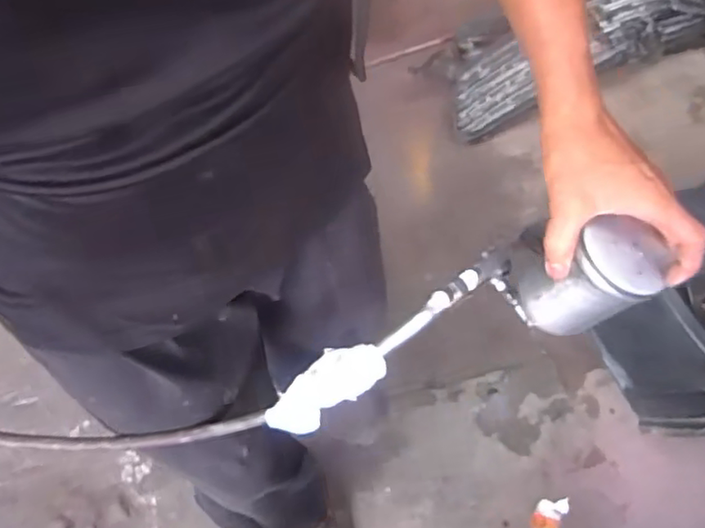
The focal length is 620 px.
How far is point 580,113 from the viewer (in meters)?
0.455

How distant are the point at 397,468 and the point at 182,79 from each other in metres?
1.045

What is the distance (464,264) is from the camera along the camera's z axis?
1.384 metres

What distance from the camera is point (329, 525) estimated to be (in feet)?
3.622

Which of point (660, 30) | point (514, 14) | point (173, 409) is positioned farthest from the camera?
point (660, 30)

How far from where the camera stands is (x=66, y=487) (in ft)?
3.823

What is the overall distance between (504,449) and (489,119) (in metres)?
0.755

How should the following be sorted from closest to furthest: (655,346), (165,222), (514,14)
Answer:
1. (165,222)
2. (514,14)
3. (655,346)

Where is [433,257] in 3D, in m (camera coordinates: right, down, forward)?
(0.181, -0.015, 1.387)

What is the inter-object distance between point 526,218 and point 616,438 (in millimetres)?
505

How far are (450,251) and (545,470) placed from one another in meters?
0.497

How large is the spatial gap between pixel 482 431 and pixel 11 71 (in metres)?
1.142

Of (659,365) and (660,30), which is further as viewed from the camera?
(660,30)

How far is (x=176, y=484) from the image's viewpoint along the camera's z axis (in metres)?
1.197

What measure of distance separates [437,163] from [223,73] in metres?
1.234

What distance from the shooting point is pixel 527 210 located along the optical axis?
1.432 metres

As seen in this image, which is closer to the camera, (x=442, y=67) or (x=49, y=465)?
(x=49, y=465)

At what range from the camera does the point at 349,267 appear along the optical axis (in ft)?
2.135

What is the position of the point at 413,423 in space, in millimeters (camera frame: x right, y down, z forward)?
(120, 315, 1227)

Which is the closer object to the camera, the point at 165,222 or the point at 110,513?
the point at 165,222

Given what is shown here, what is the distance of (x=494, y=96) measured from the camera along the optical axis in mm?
1476

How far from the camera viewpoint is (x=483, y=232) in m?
1.419

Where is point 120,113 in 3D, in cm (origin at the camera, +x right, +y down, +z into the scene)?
(-9.7, -6.3, 26.0)
